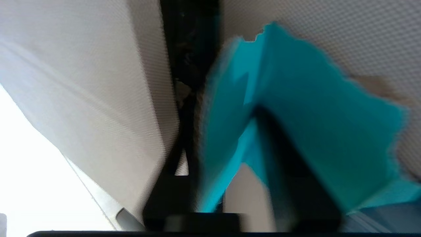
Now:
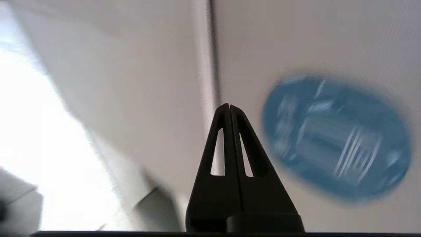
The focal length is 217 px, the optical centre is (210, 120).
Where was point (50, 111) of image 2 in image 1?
[10, 118]
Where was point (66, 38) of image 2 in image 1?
out of view
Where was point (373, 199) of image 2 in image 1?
out of view
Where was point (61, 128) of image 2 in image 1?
[27, 136]
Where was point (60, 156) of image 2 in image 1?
[28, 166]
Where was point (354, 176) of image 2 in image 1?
out of view
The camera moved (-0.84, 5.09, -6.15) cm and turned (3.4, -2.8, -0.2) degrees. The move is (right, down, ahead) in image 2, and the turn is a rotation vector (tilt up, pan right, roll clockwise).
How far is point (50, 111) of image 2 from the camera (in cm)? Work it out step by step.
Same point in image 1: (10, 118)
Lens distortion: small
With the camera's turn undone = (10, 118) rotated by (-3.4, 2.8, 0.2) degrees = (29, 130)
Disparity in x = 29 - 50 = -21 px
Pixels from centre = 29 - 210 = -181 px
Depth = (focal length * move right - pixels from centre * move ahead) / disparity = (217 * (-0.84) - (-181) * (-6.15)) / (-21) = (-182.28 - 1113.15) / (-21) = -1295.43 / (-21) = 61.7 cm
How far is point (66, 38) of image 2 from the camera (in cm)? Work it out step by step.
Same point in image 1: out of view, so can't triangulate
Depth by eye ~ 29.9 cm
